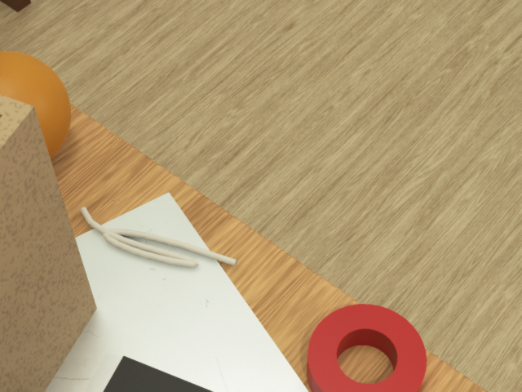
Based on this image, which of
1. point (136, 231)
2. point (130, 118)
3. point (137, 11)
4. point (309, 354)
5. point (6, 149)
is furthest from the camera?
point (137, 11)

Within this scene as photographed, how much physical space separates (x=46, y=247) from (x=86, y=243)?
0.360 feet

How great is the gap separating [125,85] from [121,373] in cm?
143.2

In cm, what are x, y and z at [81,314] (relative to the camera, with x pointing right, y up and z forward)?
(-9.8, -6.5, 50.1)

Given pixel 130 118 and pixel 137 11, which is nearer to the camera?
pixel 130 118

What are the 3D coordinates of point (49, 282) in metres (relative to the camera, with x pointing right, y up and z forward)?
(-0.104, -0.043, 0.451)

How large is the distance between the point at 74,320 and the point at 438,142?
4.303 ft

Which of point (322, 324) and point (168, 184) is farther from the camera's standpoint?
point (168, 184)

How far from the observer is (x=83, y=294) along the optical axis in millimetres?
495

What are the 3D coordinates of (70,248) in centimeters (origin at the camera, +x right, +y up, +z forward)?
(-9.6, -2.7, 46.1)

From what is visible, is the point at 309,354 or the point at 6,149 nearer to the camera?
the point at 6,149

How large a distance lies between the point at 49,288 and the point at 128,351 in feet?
0.233

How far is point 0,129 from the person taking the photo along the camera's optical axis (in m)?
0.375

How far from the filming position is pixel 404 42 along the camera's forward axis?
188.1 cm

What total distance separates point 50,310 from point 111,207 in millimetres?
113

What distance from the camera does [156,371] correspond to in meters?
0.433

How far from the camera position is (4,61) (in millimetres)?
541

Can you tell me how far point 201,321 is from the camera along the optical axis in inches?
20.22

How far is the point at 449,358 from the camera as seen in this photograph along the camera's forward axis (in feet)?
4.778

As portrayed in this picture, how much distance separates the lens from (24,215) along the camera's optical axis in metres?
0.405

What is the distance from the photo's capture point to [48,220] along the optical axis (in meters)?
0.429

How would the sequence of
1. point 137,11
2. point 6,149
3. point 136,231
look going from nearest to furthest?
point 6,149 < point 136,231 < point 137,11

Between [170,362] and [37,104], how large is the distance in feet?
0.556
